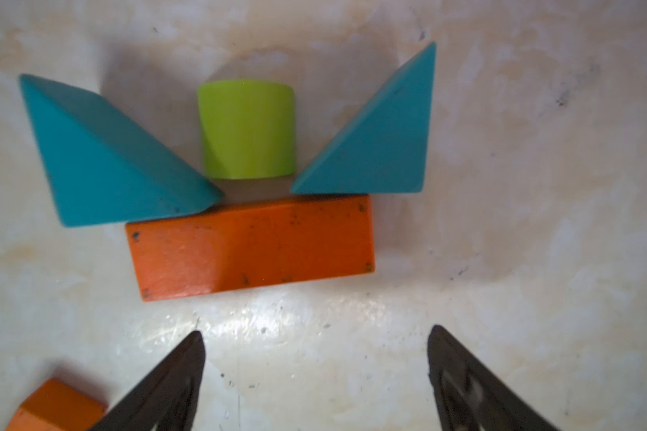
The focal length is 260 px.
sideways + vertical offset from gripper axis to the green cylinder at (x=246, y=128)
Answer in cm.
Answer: Left by 2.2 cm, up by 6.8 cm
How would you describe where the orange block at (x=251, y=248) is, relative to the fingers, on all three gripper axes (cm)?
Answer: Left by 2.2 cm, up by 2.9 cm, forward by 1.8 cm
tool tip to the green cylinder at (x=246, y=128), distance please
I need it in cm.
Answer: Approx. 7.7 cm
